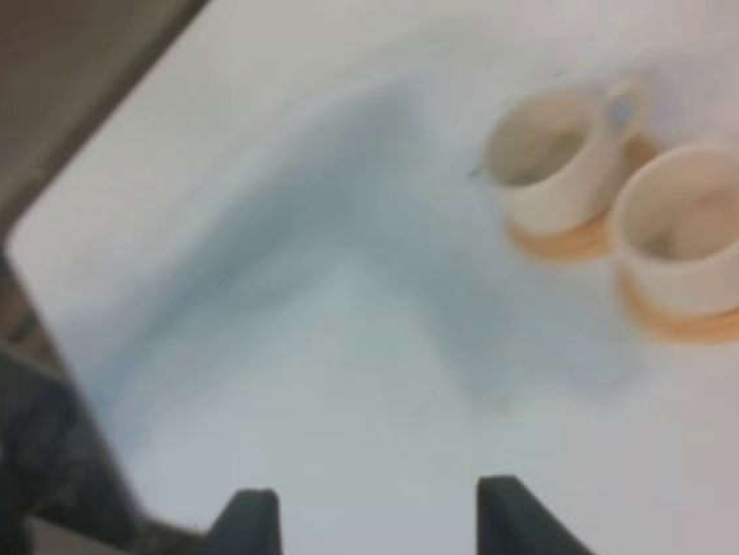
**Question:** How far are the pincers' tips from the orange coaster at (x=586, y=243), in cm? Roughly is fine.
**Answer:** 30

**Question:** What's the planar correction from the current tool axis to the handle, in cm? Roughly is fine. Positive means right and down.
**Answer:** (15, -2)

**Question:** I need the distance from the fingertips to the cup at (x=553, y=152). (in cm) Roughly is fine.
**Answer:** 32

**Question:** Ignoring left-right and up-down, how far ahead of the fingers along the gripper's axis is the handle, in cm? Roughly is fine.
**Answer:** 30

